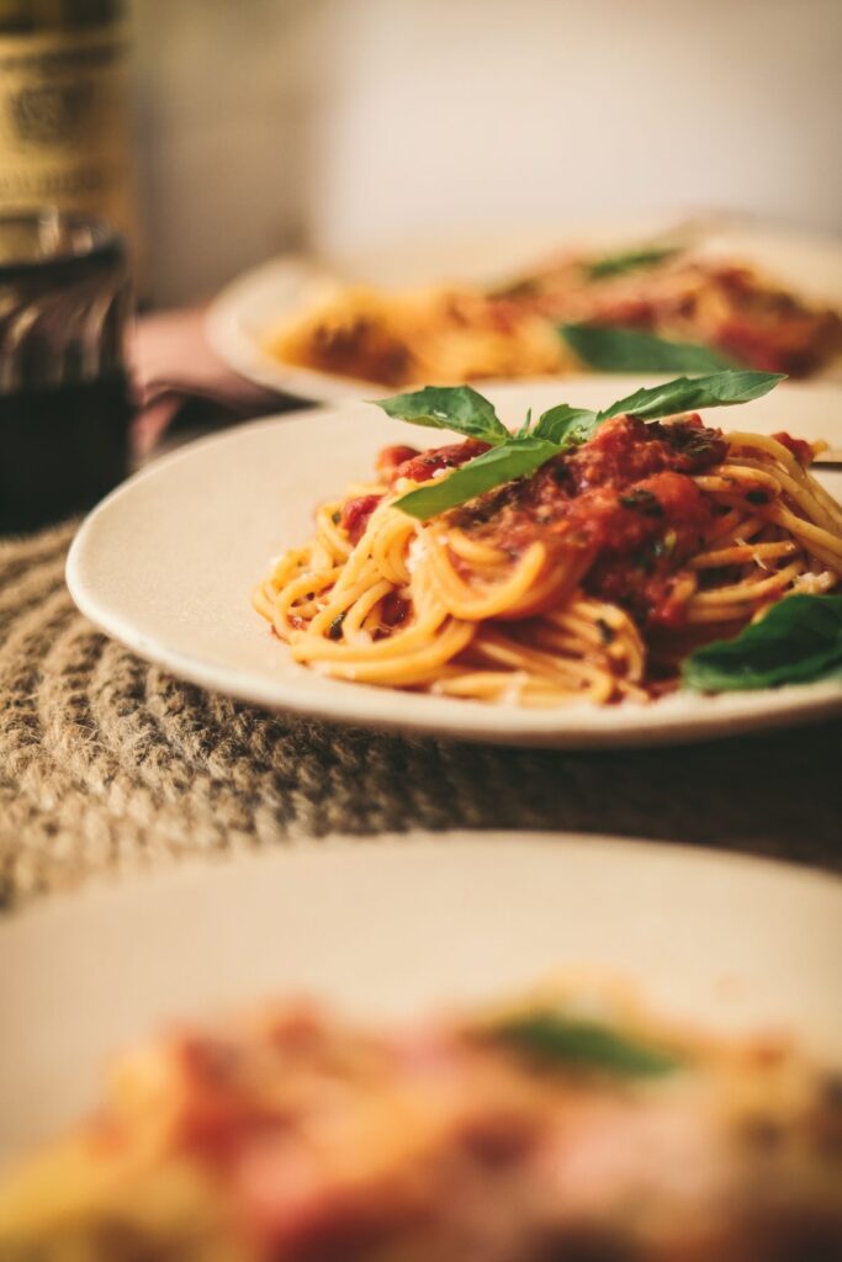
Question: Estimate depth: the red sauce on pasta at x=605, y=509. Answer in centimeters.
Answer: Roughly 49.7 cm

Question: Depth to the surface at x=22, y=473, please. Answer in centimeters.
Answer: Roughly 67.4 cm

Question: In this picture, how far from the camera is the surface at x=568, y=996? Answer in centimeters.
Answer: Roughly 35.6 cm

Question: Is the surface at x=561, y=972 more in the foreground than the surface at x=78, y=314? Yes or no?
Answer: Yes

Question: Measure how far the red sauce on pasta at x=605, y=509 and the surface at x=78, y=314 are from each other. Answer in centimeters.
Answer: Roughly 23.9 cm

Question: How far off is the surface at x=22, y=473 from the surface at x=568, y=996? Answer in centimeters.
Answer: Roughly 36.8 cm

